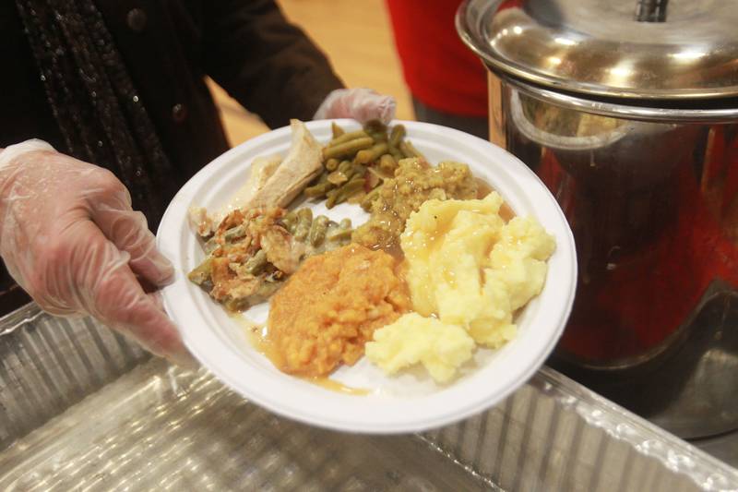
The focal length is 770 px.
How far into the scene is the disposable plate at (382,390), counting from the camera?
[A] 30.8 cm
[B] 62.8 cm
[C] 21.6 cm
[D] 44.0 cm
[D] 44.0 cm

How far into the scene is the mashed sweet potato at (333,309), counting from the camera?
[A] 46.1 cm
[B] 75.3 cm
[A] 46.1 cm

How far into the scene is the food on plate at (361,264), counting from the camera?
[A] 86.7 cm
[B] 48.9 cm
[B] 48.9 cm

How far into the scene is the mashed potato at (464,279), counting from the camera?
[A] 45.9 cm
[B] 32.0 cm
[A] 45.9 cm

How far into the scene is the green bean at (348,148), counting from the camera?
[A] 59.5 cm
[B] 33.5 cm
[A] 59.5 cm

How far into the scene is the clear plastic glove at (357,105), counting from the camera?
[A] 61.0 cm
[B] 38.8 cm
[A] 61.0 cm

